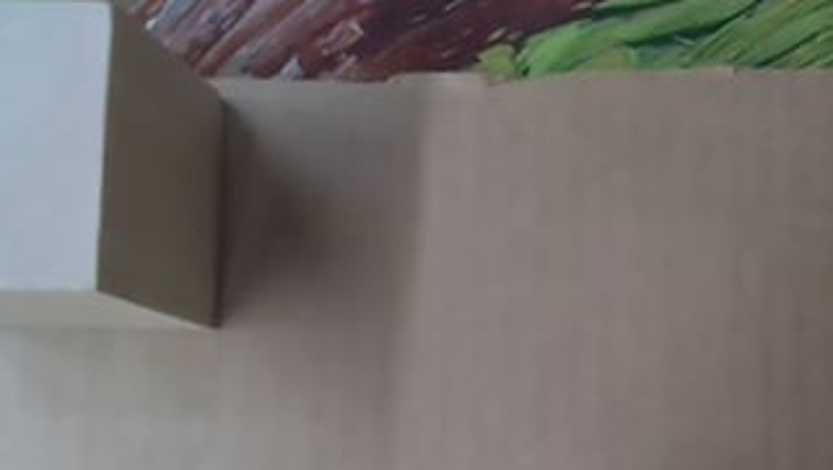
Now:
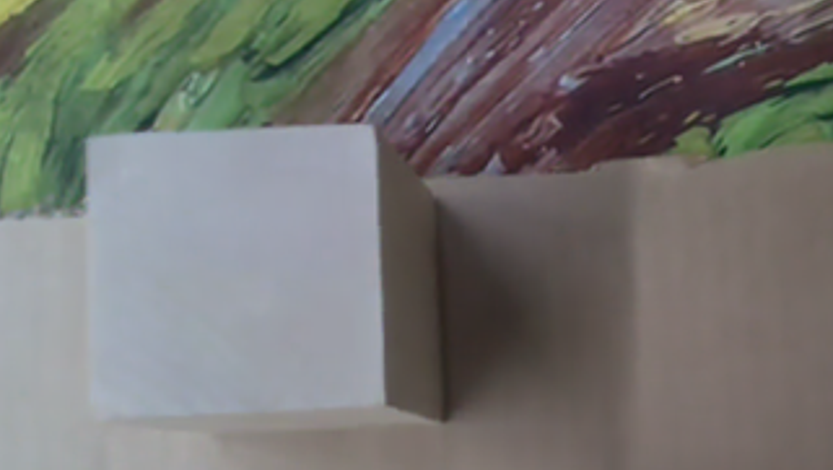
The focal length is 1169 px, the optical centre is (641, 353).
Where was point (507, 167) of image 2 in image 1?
[304, 72]
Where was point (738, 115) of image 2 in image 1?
[544, 35]
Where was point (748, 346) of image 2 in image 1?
[532, 272]
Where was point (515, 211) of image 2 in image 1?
[305, 118]
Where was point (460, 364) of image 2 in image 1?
[236, 271]
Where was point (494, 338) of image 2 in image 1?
[273, 246]
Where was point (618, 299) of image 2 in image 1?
[404, 215]
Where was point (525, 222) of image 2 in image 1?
[315, 129]
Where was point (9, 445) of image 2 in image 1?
out of view
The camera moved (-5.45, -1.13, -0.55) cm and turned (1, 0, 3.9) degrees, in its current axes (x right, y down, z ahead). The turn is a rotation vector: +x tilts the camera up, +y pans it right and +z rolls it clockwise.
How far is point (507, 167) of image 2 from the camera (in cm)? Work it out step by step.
Match in image 1: (304, 72)
Lens distortion: small
Without the rotation = (304, 72) rotated by (-1, 0, -3.9) degrees = (288, 117)
Shift in x = 288 − 507 = -219 px
Pixels from centre = 288 − 641 = -353 px
Depth = (focal length × move right − pixels from centre × move ahead) / shift = (1169 × (-5.45) − (-353) × (-0.55)) / (-219) = (-6371.05 − 194.15) / (-219) = -6565.2 / (-219) = 30.0 cm
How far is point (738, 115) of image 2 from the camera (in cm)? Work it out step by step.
Match in image 1: (544, 35)
Lens distortion: small
Without the rotation = (544, 35) rotated by (-1, 0, -3.9) degrees = (524, 64)
Shift in x = 524 − 738 = -214 px
Pixels from centre = 524 − 641 = -117 px
Depth = (focal length × move right − pixels from centre × move ahead) / shift = (1169 × (-5.45) − (-117) × (-0.55)) / (-214) = (-6371.05 − 64.35) / (-214) = -6435.4 / (-214) = 30.1 cm
